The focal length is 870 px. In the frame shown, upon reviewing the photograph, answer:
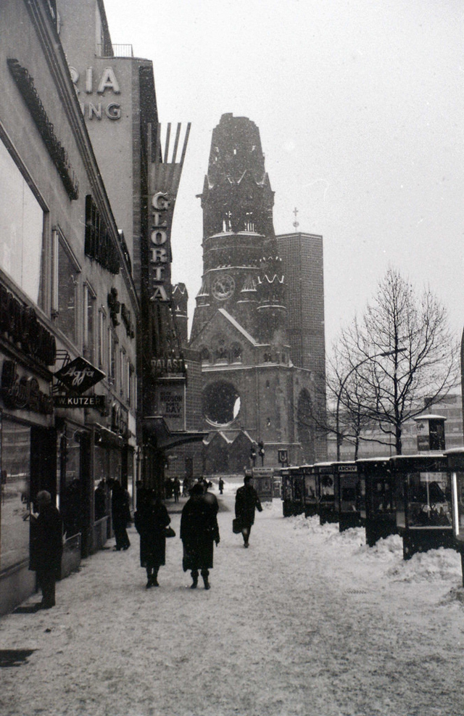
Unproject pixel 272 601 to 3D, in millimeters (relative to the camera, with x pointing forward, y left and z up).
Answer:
(10664, -500, -2964)

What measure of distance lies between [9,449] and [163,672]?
425 centimetres

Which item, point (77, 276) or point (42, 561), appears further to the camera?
point (77, 276)

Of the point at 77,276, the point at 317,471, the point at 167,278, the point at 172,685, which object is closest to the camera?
the point at 172,685

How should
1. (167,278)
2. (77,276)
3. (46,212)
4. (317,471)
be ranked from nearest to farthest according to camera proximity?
(46,212) < (77,276) < (317,471) < (167,278)

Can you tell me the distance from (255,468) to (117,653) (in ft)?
149

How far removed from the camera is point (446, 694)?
6051mm

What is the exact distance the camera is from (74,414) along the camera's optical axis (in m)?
15.4

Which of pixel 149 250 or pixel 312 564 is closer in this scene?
pixel 312 564

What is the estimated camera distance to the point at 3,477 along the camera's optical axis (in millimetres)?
9820

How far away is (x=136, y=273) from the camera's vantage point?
38.0 meters

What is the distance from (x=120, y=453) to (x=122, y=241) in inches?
263

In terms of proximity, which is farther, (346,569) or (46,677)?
(346,569)

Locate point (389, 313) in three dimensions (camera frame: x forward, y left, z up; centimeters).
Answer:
(3775, -681, 191)

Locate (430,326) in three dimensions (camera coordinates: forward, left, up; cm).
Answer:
(3766, -854, 134)

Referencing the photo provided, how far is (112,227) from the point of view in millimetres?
22266

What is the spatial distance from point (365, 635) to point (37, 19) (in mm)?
8691

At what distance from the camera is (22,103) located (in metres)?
10.9

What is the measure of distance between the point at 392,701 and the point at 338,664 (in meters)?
1.16

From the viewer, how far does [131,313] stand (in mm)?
32594

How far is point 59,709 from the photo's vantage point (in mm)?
5770

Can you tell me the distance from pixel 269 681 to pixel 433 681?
120cm

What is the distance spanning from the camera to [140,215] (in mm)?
38031
